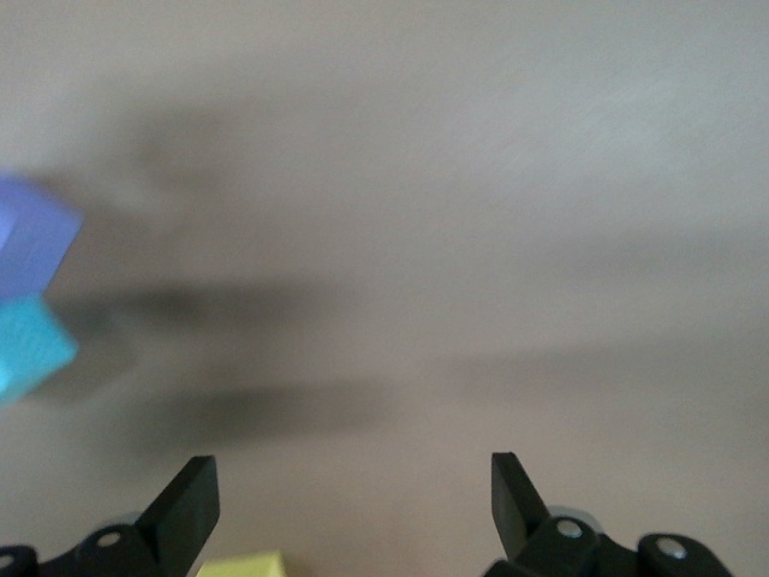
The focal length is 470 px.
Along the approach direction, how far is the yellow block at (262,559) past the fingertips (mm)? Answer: Around 173mm to go.
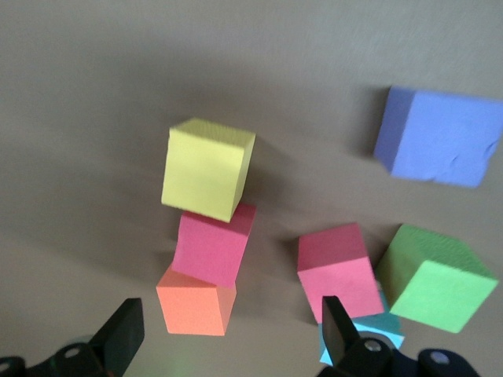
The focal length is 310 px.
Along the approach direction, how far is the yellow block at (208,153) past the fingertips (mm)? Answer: Around 74mm to go.
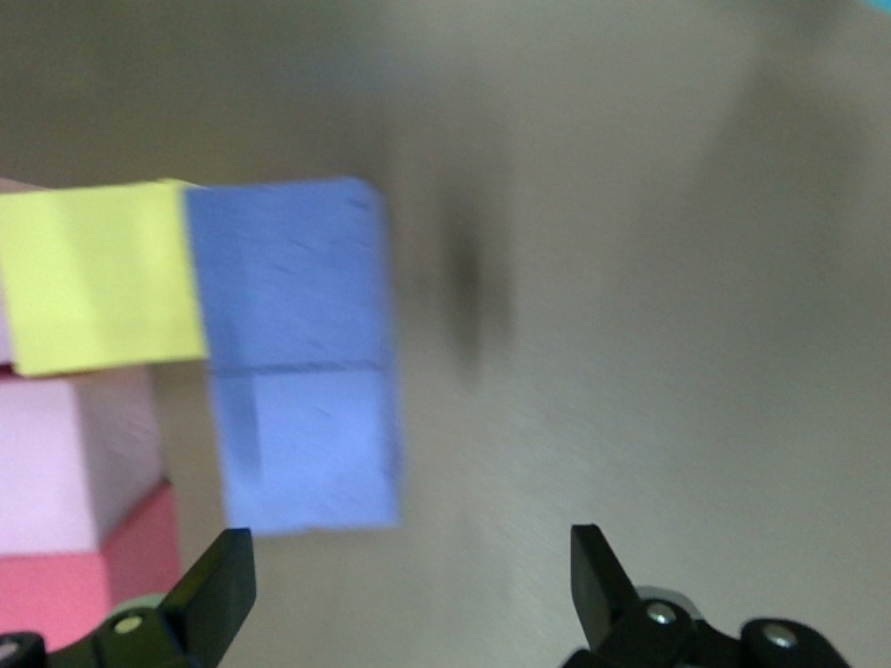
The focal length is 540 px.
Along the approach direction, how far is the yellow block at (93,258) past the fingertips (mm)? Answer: Around 19mm to go.
